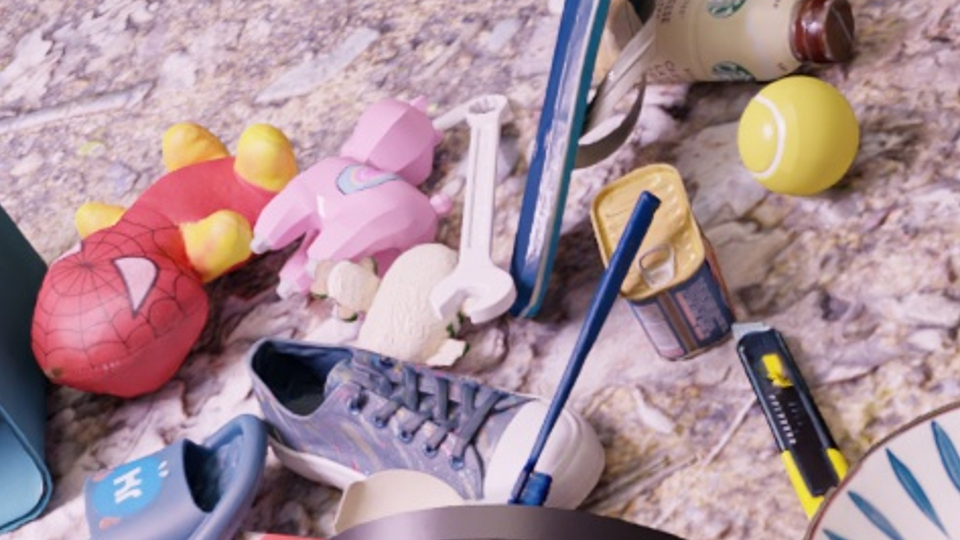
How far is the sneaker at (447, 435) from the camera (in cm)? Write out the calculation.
Edges: (258, 405), (602, 446)
True size across the line of sight ≈ 18.9 cm
Apparent size = √((602 − 258)² + (446 − 405)²) = 346 px
Focal length ≈ 1860 px
Distance from the camera = focal length × true size ÷ apparent size = 1860 × 18.9 ÷ 346 = 101.6 cm
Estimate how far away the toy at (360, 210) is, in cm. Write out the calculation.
Edges: (252, 245), (441, 136)
True size across the line of sight ≈ 13.8 cm
Apparent size = √((441 − 252)² + (245 − 136)²) = 218 px
Distance from the camera = focal length × true size ÷ apparent size = 1860 × 13.8 ÷ 218 = 117.7 cm
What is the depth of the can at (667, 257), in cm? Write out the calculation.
Edges: (624, 174), (701, 352)
True size across the line of sight ≈ 10.6 cm
Apparent size = √((701 − 624)² + (352 − 174)²) = 194 px
Distance from the camera = focal length × true size ÷ apparent size = 1860 × 10.6 ÷ 194 = 101.6 cm
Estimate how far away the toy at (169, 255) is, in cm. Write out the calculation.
Edges: (254, 125), (85, 392)
True size across the line of sight ≈ 20.6 cm
Apparent size = √((254 − 85)² + (392 − 125)²) = 316 px
Distance from the camera = focal length × true size ÷ apparent size = 1860 × 20.6 ÷ 316 = 121.3 cm
